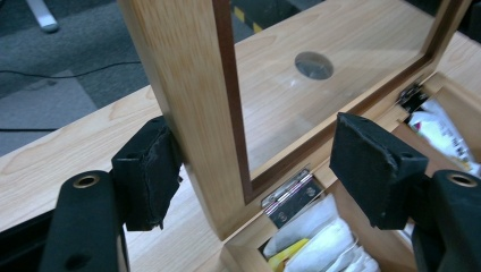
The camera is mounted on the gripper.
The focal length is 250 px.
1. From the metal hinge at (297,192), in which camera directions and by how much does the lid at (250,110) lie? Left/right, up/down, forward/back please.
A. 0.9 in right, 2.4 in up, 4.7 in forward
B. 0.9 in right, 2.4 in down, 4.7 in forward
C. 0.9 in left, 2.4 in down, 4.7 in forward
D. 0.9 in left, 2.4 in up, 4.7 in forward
D. 0.9 in left, 2.4 in up, 4.7 in forward
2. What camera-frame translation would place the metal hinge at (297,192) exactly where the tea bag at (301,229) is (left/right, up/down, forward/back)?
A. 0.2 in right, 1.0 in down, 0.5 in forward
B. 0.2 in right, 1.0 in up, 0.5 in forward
A. 0.2 in right, 1.0 in down, 0.5 in forward
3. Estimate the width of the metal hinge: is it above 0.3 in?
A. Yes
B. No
A. Yes
